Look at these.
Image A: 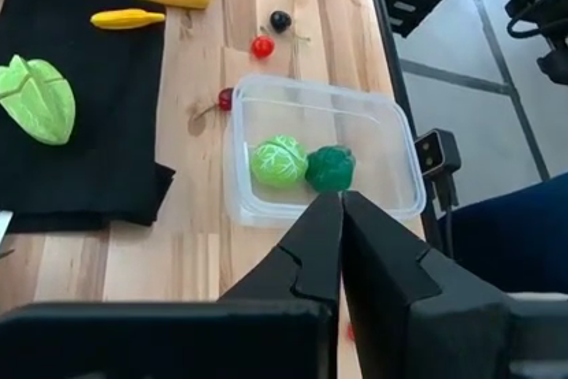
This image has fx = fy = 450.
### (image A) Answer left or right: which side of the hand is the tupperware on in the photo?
Right

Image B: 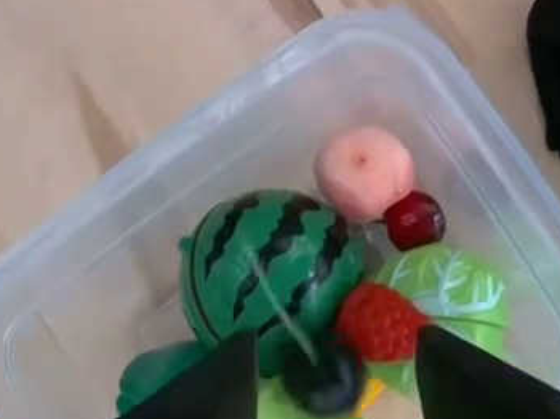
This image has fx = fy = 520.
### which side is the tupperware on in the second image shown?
Left

